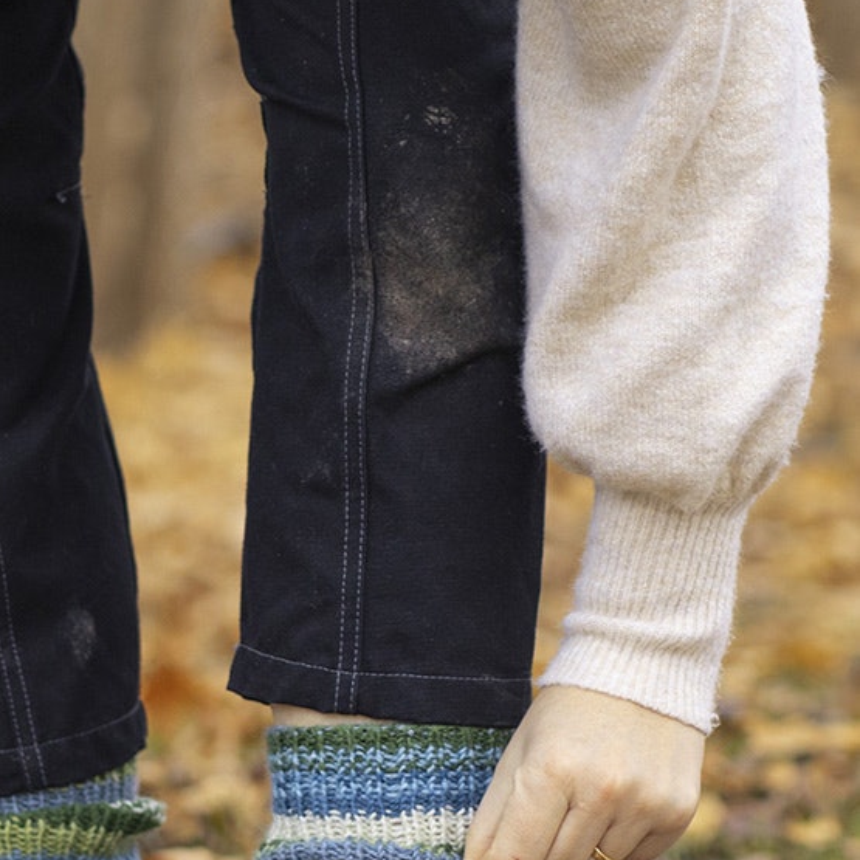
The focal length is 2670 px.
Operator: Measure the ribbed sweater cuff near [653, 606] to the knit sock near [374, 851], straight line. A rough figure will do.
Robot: About 7 inches.
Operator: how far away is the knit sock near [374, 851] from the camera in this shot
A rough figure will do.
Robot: I'd say 47 inches.
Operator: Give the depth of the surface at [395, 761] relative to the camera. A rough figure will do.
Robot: Approximately 47 inches.
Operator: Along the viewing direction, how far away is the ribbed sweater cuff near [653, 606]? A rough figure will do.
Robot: 45 inches, roughly.
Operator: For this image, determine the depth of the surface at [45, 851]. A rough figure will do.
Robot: Its depth is about 51 inches.
